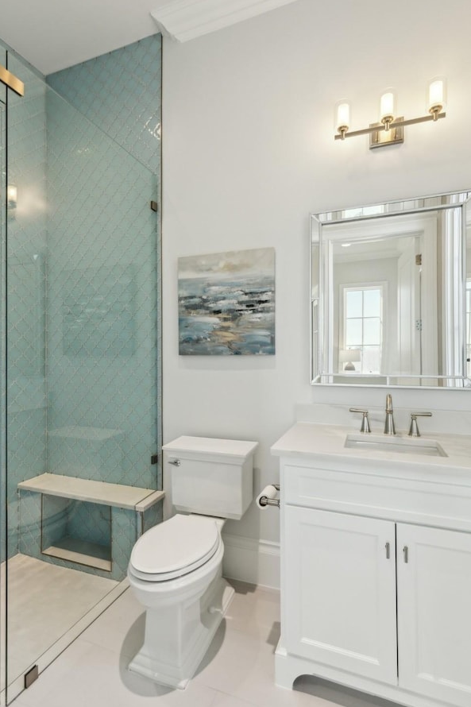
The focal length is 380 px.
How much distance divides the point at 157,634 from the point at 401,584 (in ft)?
3.04

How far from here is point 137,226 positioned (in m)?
2.16

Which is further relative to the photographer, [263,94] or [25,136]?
[263,94]

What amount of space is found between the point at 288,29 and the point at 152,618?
281 centimetres

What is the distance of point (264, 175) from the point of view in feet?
6.46

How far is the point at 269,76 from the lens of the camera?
1.96m

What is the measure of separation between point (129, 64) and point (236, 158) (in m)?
1.02

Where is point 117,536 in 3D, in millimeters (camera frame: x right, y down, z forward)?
(-624, 971, 2004)

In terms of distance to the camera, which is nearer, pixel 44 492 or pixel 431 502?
pixel 431 502

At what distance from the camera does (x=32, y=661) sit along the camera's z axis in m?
1.45

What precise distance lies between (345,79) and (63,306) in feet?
5.89

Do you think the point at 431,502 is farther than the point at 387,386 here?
No

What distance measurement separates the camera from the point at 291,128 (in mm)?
1918

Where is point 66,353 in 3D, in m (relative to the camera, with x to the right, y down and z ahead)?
(-0.88, 0.00, 1.95)

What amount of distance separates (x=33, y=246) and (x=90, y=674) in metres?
1.76

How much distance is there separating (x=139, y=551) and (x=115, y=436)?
2.68 ft

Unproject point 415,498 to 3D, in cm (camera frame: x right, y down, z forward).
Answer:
(59, 47, 124)

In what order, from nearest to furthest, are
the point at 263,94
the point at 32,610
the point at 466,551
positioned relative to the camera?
the point at 466,551 → the point at 32,610 → the point at 263,94

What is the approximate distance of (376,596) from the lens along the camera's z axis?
50.4 inches

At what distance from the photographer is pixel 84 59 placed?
7.90 ft

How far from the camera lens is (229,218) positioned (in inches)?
80.4

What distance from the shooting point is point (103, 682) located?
1.40 m

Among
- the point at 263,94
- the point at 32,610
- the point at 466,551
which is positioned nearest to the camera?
the point at 466,551
